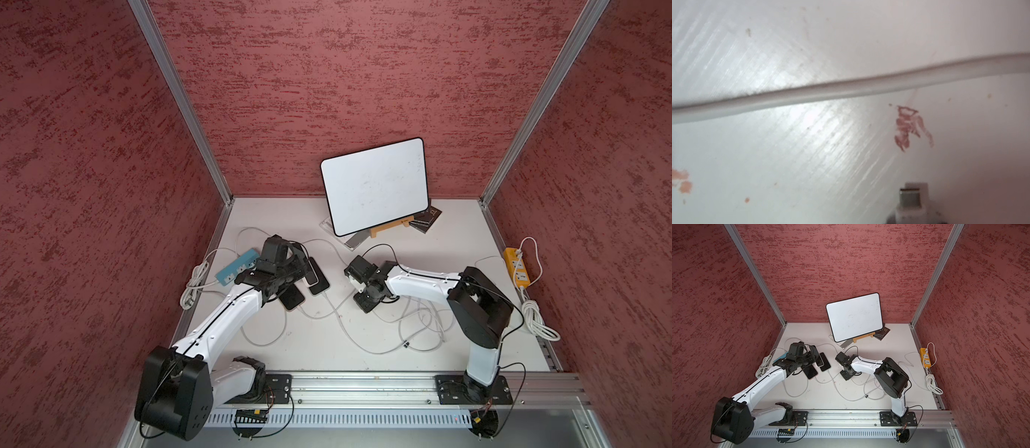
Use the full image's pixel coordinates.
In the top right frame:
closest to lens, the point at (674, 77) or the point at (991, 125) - the point at (991, 125)
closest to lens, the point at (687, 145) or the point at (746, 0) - the point at (746, 0)
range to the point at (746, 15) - 9 cm
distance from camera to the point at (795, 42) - 9 cm
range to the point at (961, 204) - 9 cm
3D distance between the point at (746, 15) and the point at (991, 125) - 9 cm
